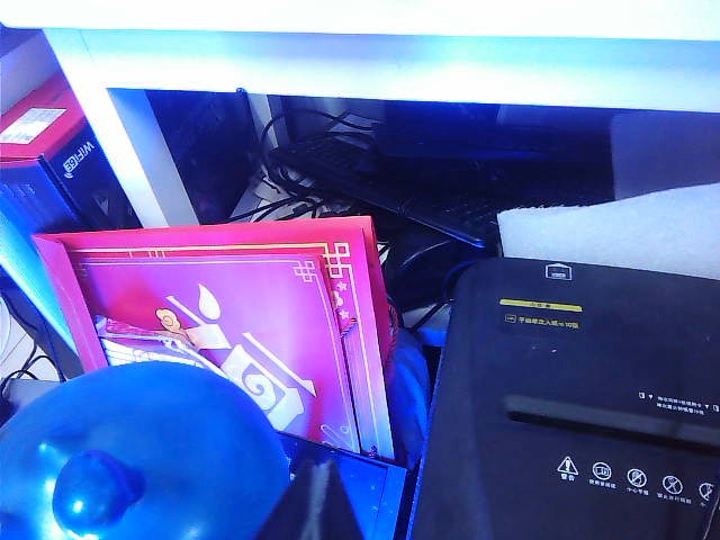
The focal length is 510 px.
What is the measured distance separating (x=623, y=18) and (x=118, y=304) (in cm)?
55.1

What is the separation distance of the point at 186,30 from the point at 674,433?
1.584 feet

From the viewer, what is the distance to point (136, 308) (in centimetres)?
57.7

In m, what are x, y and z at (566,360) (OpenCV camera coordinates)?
(0.154, 0.071, 0.397)

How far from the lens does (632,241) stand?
1.552ft

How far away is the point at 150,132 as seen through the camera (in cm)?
56.4

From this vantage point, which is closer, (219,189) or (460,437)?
(460,437)

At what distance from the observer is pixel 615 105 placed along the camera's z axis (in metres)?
0.40

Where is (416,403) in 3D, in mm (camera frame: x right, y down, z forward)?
(51, 137, 520)

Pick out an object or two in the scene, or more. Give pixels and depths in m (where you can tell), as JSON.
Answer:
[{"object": "red printed box", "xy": [226, 326], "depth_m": 0.550}, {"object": "round blue toy", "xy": [136, 451]}, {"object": "black machine", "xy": [574, 394], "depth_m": 0.376}]

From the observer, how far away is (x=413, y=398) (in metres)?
0.52

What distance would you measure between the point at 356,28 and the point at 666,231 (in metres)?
0.32

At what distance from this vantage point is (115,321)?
60.0 centimetres

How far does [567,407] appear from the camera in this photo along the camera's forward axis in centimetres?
36.8

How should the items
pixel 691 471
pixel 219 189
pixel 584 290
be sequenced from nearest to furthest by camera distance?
pixel 691 471
pixel 584 290
pixel 219 189

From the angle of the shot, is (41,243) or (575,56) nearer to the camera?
(575,56)

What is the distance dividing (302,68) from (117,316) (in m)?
0.36

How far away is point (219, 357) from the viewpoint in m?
0.58
